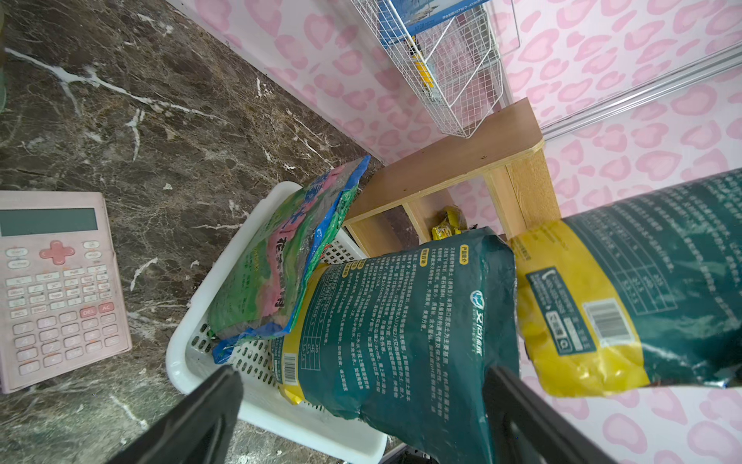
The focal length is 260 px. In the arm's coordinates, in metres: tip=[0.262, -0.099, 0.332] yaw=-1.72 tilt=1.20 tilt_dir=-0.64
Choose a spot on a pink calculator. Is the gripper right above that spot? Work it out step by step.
Pink calculator: pixel (63, 314)
Where the gripper would land: (133, 381)
Error right in the picture ≈ -0.074 m
Error up in the picture ≈ 0.051 m
Picture right, in the arm's axes = (cos(yaw), sin(yaw)) = (cos(-1.72), sin(-1.72)) = (-0.149, -0.989)
Picture up, in the arm's axes = (-sin(yaw), cos(yaw)) = (0.989, -0.149)
Move = error right * picture right + error up * picture up = -0.074 * (-0.149, -0.989) + 0.051 * (0.989, -0.149) = (0.061, 0.066) m
Target = tip + move = (0.262, -0.099) + (0.061, 0.066) = (0.323, -0.033) m
Distance to move = sqrt(0.061^2 + 0.066^2) = 0.090 m
Lined up (within 0.02 m)? 0.090 >= 0.02, so no
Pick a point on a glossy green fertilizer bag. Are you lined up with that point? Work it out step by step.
Glossy green fertilizer bag: pixel (390, 348)
Where the gripper would land: (133, 381)
Error right in the picture ≈ 0.131 m
Error up in the picture ≈ 0.023 m
Picture right, in the arm's axes = (cos(yaw), sin(yaw)) = (cos(-1.72), sin(-1.72)) = (-0.149, -0.989)
Picture up, in the arm's axes = (-sin(yaw), cos(yaw)) = (0.989, -0.149)
Move = error right * picture right + error up * picture up = 0.131 * (-0.149, -0.989) + 0.023 * (0.989, -0.149) = (0.003, -0.133) m
Target = tip + move = (0.262, -0.099) + (0.003, -0.133) = (0.265, -0.232) m
Distance to move = sqrt(0.003^2 + (-0.133)^2) = 0.133 m
Lined up (within 0.02 m)? 0.133 >= 0.02, so no
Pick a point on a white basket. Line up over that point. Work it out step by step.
White basket: pixel (349, 440)
Where the gripper would land: (133, 381)
Error right in the picture ≈ 0.242 m
Error up in the picture ≈ -0.069 m
Picture right, in the arm's axes = (cos(yaw), sin(yaw)) = (cos(-1.72), sin(-1.72)) = (-0.149, -0.989)
Picture up, in the arm's axes = (-sin(yaw), cos(yaw)) = (0.989, -0.149)
Move = error right * picture right + error up * picture up = 0.242 * (-0.149, -0.989) + (-0.069) * (0.989, -0.149) = (-0.104, -0.229) m
Target = tip + move = (0.262, -0.099) + (-0.104, -0.229) = (0.158, -0.328) m
Distance to move = sqrt((-0.104)^2 + (-0.229)^2) = 0.252 m
Lined up already (within 0.02 m)? 0.252 >= 0.02, so no
